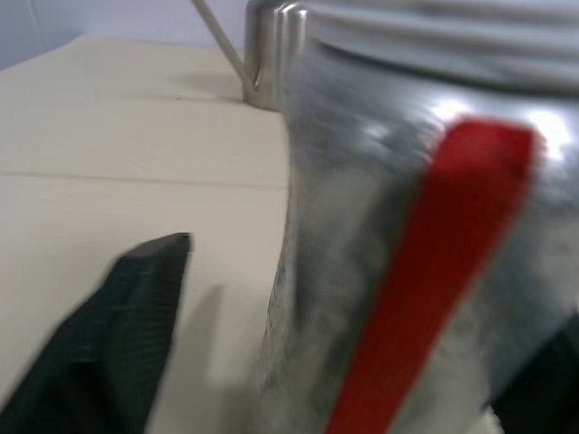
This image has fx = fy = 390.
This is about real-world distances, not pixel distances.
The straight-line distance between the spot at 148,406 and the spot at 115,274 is 1 inch.
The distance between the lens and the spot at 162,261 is 3 inches.
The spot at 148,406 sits 3 inches from the camera.
